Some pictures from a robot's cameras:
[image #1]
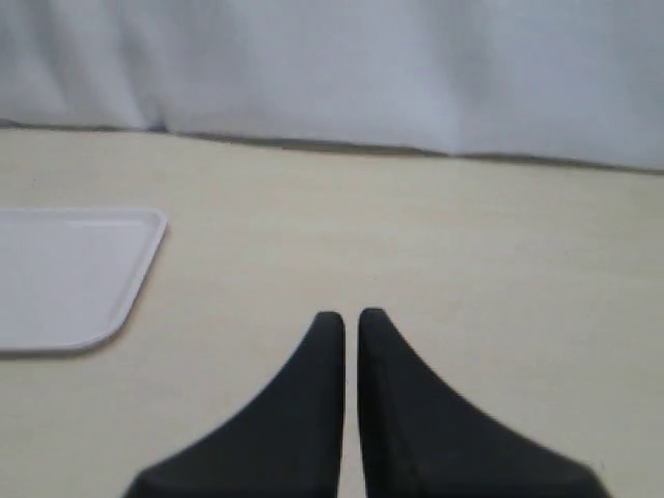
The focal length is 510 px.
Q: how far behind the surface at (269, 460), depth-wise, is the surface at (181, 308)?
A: 0.364 m
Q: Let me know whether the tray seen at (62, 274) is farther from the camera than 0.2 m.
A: yes
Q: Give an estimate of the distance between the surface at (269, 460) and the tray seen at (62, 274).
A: 0.458 m
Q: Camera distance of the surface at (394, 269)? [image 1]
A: 0.473 m
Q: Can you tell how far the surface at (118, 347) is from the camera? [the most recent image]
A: 0.384 m
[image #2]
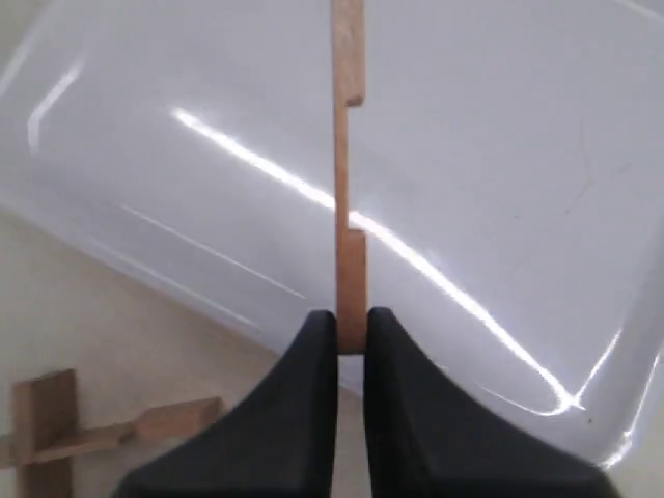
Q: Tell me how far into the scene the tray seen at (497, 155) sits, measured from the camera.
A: 0.198 m
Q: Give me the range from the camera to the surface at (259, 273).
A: 0.189 m
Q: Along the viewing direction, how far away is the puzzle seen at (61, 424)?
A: 0.176 m
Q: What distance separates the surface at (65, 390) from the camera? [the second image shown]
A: 0.180 m
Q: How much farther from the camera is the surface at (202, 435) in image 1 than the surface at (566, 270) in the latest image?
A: 0.134 m
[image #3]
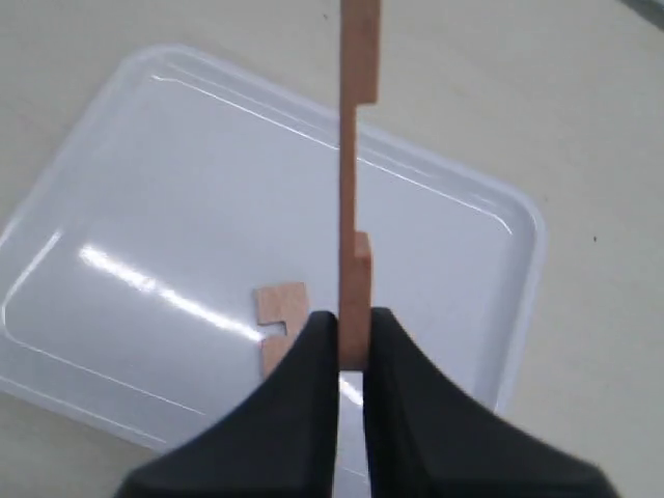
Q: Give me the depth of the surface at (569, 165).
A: 0.339 m
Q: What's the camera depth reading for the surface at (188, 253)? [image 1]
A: 0.485 m
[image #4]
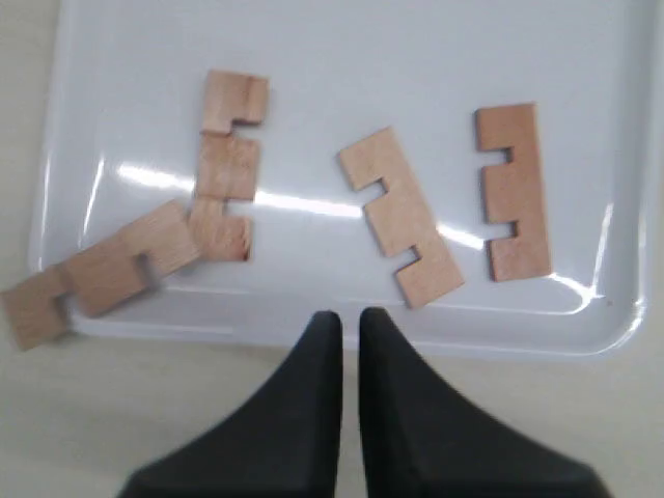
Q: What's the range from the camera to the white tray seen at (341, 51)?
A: 0.230 m
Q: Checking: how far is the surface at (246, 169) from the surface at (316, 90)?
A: 0.048 m
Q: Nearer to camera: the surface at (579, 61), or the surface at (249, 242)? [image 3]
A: the surface at (249, 242)
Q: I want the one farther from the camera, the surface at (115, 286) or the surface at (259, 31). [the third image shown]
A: the surface at (259, 31)
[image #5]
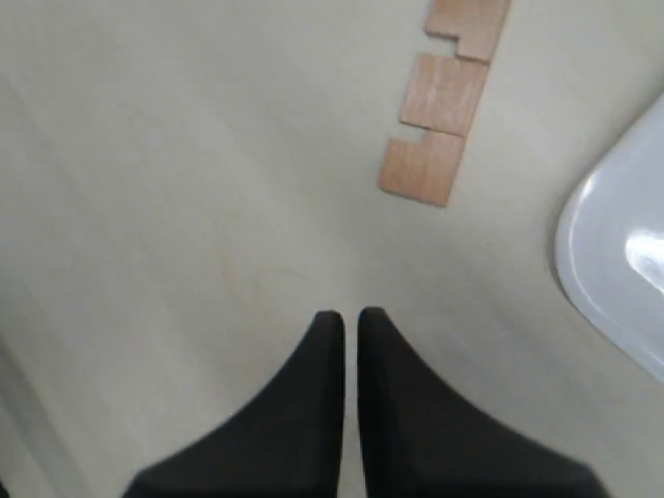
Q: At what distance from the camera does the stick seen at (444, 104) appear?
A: 0.178 m
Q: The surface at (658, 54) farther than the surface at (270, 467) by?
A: 0.102 m
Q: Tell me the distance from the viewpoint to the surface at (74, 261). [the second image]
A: 0.190 m
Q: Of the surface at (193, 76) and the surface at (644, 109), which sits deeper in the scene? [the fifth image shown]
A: the surface at (193, 76)
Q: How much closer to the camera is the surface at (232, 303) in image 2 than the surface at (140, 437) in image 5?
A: 0.034 m
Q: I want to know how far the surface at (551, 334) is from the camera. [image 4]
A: 0.229 m
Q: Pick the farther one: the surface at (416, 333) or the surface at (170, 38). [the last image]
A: the surface at (170, 38)
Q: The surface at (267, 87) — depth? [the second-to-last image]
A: 0.222 m
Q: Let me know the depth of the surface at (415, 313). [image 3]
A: 0.283 m
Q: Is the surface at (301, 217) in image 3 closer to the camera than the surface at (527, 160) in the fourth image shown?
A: no
